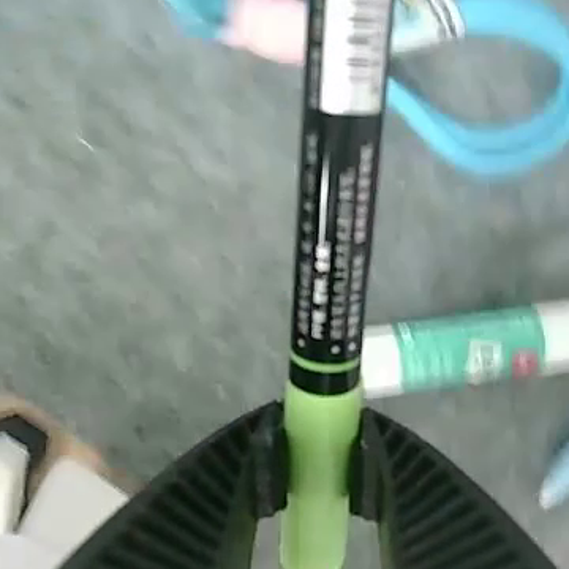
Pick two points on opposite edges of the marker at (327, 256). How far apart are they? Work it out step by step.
Real size ≈ 1.1 cm
Edges: (296, 254), (369, 260)
Size in pixels = √((369 − 296)² + (260 − 254)²) = 73 px
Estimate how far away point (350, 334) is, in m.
0.12
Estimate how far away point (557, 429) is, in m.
0.26
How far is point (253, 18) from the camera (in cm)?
20.1
